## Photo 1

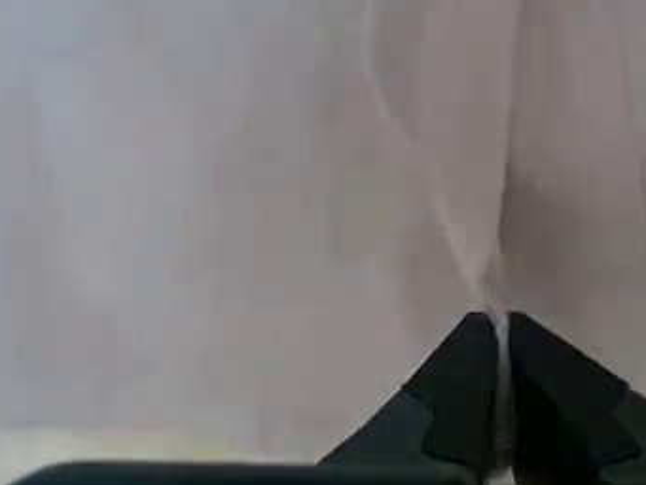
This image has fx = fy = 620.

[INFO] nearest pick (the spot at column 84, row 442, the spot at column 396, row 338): spot at column 396, row 338
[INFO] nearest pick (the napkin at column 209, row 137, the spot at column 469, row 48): spot at column 469, row 48
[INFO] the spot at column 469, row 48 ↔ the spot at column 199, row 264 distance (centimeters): 11
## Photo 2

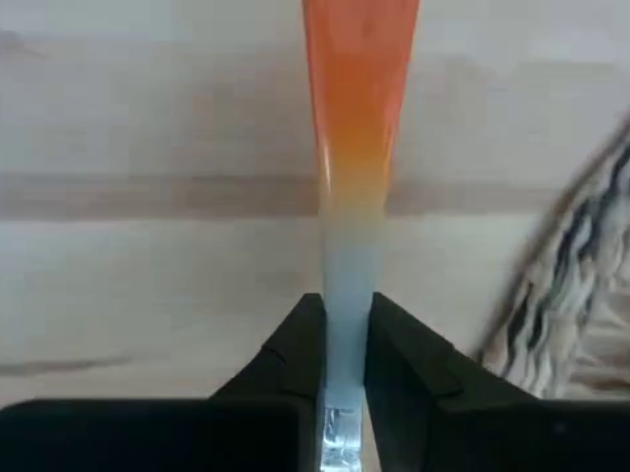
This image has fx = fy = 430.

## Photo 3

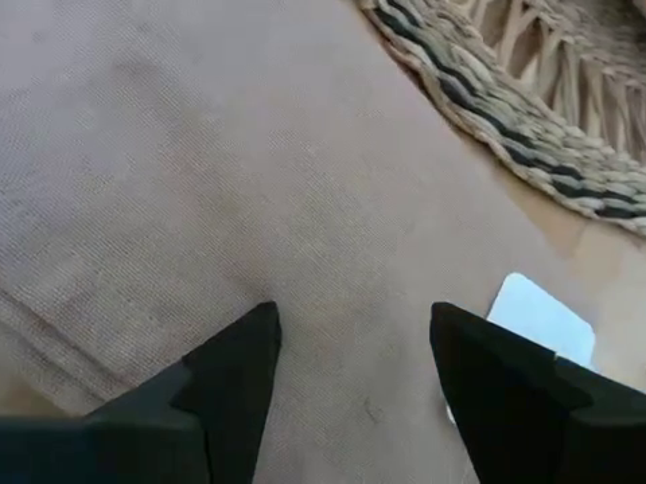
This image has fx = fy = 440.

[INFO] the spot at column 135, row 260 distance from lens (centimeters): 10
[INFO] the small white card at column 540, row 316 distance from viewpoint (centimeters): 15
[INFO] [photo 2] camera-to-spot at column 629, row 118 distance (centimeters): 12
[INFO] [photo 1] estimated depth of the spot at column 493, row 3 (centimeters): 16
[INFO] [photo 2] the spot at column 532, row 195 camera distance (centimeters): 12
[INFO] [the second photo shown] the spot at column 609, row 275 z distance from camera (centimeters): 12
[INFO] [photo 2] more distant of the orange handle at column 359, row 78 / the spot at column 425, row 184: spot at column 425, row 184
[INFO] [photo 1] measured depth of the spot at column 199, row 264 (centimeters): 20
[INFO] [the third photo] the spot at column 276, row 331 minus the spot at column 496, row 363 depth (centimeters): 3
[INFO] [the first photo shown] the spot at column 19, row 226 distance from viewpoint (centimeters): 22
